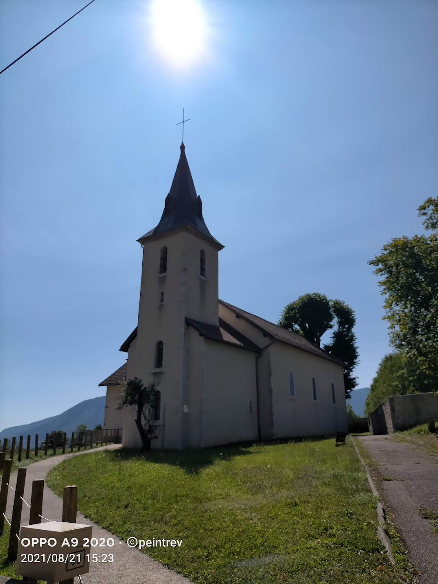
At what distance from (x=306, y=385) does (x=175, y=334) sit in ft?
44.0

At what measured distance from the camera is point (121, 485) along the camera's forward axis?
33.8 feet

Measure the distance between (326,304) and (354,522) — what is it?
39454 millimetres

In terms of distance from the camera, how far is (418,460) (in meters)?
12.9

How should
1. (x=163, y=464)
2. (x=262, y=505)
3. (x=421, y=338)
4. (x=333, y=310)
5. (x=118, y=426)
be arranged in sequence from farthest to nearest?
(x=333, y=310) → (x=118, y=426) → (x=421, y=338) → (x=163, y=464) → (x=262, y=505)

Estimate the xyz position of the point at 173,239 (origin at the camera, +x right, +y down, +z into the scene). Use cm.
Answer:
(-280, -319, 2380)

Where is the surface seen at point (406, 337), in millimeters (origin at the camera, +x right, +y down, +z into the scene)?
(9107, 2194, 18906)

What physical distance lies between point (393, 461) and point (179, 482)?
7.35m

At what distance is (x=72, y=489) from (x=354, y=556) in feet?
12.5

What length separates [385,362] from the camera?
173 feet

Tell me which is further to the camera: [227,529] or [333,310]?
[333,310]

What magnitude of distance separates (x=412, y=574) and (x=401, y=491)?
437cm

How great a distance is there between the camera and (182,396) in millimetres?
19531

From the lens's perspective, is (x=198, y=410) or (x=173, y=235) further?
(x=173, y=235)

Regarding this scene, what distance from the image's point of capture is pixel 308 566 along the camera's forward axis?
16.7 feet

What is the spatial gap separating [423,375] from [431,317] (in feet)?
80.5

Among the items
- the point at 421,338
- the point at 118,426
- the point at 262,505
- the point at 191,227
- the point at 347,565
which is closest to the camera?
the point at 347,565

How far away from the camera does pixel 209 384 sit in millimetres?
20016

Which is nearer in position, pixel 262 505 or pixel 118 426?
pixel 262 505

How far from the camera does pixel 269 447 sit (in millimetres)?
18219

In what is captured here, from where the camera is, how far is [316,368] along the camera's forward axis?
3219 cm

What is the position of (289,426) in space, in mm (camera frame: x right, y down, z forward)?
(4669, 8904, 25656)

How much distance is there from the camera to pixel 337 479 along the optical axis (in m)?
9.67
